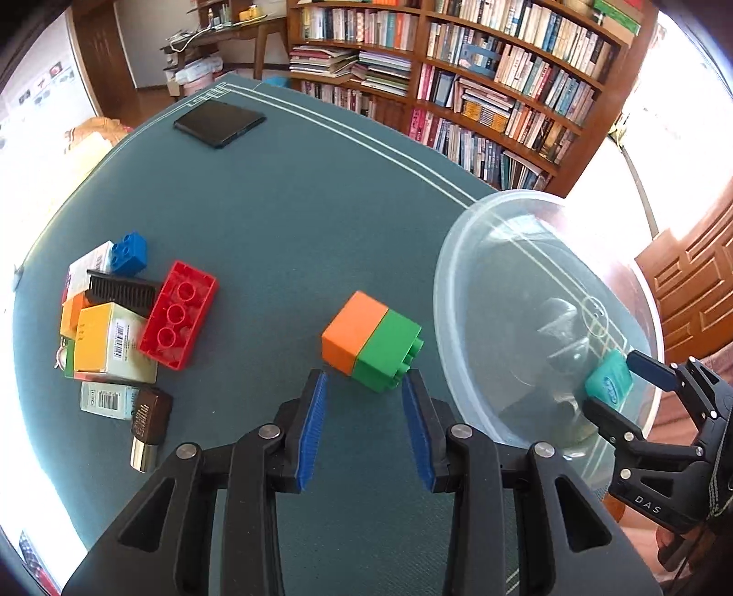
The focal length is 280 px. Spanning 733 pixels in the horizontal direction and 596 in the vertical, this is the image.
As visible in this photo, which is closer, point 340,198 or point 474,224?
point 474,224

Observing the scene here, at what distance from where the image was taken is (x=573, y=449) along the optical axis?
13.9cm

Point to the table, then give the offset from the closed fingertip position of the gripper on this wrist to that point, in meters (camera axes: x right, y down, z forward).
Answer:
(284, 220), offset (-0.062, -0.104, 0.083)

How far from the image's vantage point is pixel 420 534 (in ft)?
0.403

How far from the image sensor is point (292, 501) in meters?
0.131

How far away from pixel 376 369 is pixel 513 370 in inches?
3.92

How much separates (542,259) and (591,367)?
99 mm

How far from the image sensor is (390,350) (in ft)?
0.434

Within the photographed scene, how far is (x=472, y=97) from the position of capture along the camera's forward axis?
952 millimetres

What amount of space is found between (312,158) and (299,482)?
0.883 feet

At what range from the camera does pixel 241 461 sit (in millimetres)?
61

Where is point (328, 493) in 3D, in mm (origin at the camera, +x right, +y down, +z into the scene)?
(-19, 107, 134)

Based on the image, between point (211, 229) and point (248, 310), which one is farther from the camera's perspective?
point (211, 229)

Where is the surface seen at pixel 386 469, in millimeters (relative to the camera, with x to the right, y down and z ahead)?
(14, 93, 141)

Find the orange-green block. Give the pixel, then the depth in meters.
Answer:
(371, 341), 0.133 meters

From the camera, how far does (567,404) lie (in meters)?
0.153

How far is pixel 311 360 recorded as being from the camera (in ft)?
0.549

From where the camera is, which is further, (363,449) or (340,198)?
(340,198)

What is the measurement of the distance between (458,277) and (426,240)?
2.09 inches
